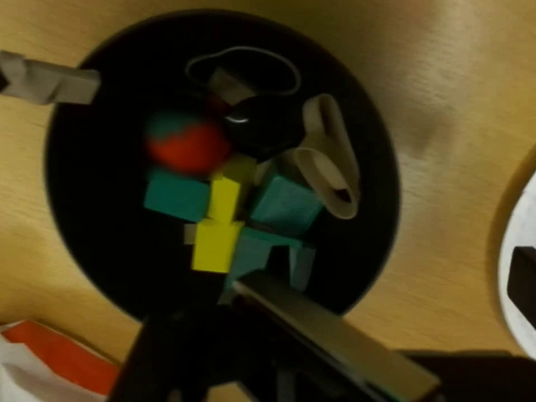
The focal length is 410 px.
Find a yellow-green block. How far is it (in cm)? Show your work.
Location: (216, 235)
Edge pixels: (195, 243), (234, 248)
Size in the image = sqrt((234 - 195)^2 + (248 - 243)^2) = 39 px
Real size ≈ 2.4 cm
Depth = focal length * real size / size in the image = 410 * 2.4 / 39 = 25.2 cm
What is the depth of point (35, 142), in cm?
25.8
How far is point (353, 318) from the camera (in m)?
0.306
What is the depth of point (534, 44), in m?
0.231
